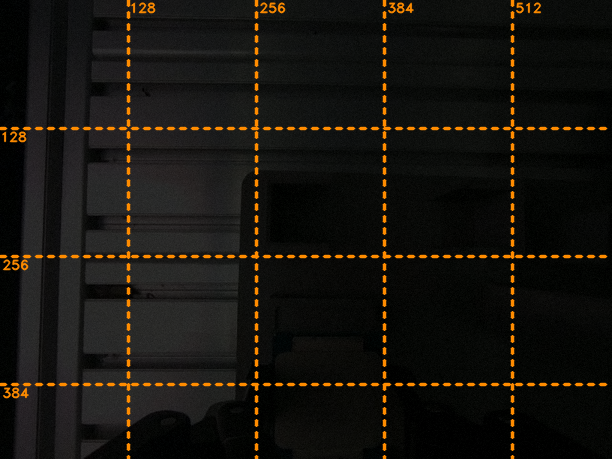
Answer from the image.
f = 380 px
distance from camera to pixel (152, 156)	223 millimetres.
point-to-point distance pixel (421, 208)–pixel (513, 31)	127 millimetres.
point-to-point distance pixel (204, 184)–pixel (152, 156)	35 millimetres.
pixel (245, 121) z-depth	223 millimetres.
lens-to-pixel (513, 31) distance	230 millimetres.
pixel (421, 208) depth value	216 millimetres.
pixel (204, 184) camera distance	221 millimetres.
